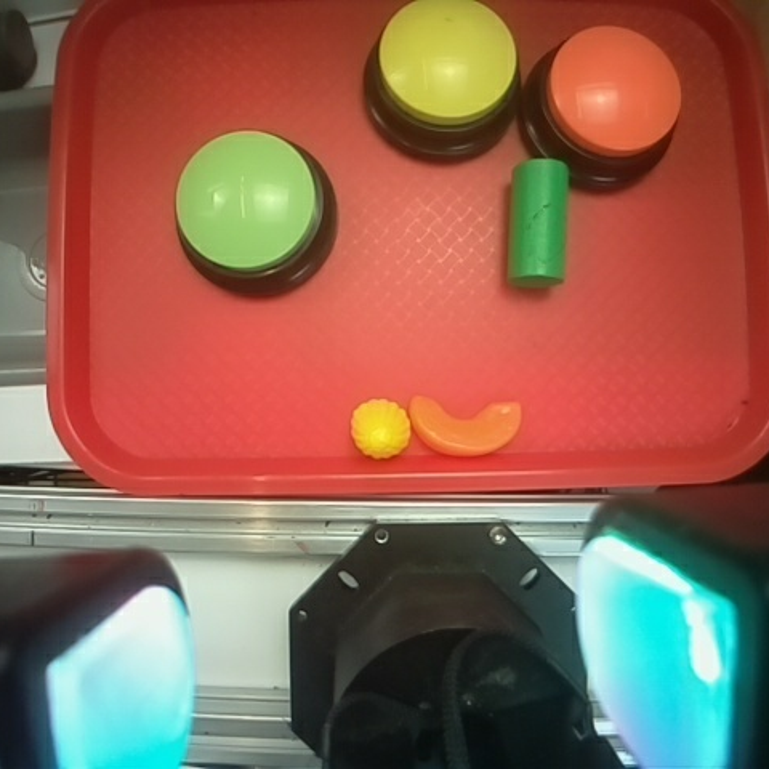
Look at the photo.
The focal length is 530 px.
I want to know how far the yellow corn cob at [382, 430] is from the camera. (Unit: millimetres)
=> 257 millimetres.
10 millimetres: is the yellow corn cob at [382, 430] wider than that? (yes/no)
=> Yes.
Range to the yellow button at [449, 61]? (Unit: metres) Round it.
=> 0.26 metres.
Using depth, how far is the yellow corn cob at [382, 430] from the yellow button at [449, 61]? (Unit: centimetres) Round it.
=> 19 centimetres.
